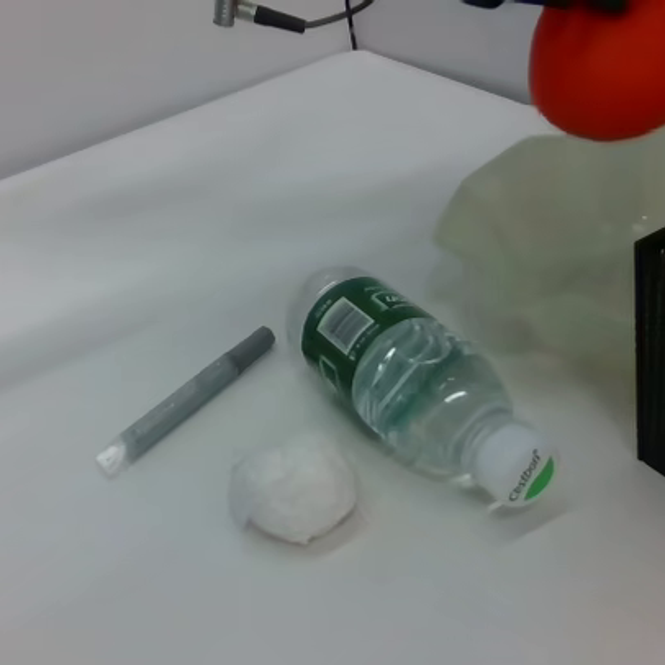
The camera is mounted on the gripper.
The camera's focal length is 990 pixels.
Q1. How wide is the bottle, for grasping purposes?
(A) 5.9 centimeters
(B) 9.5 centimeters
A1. A

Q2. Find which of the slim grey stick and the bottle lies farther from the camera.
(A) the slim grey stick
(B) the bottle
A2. A

